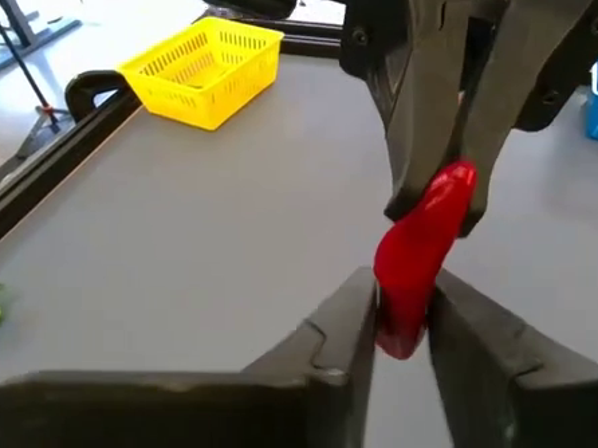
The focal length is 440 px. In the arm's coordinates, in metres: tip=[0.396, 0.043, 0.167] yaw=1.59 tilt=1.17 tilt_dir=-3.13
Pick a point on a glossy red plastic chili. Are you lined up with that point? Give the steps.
Glossy red plastic chili: pixel (416, 246)
Spot straight below the gripper: (404, 286)
Offset right in the image ≈ 0.000 m
Offset up in the image ≈ -0.011 m (measured parallel to the ground, though from here the point appears above the landing spot)
Image right, in the arm's axes = (cos(yaw), sin(yaw)) = (cos(1.59), sin(1.59)) = (-0.019, 1.000)
Image up, in the arm's axes = (-sin(yaw), cos(yaw)) = (-1.000, -0.019)
Move = offset right × image right + offset up × image up = 0.000 × (-0.019, 1.000) + (-0.011) × (-1.000, -0.019) = (0.011, 0.000) m
Target = tip + move = (0.396, 0.043) + (0.011, 0.000) = (0.407, 0.043) m
Length of the move = √(0.011² + 0.000²) = 0.011 m
Lined up (within 0.02 m)? 0.011 < 0.02, so yes
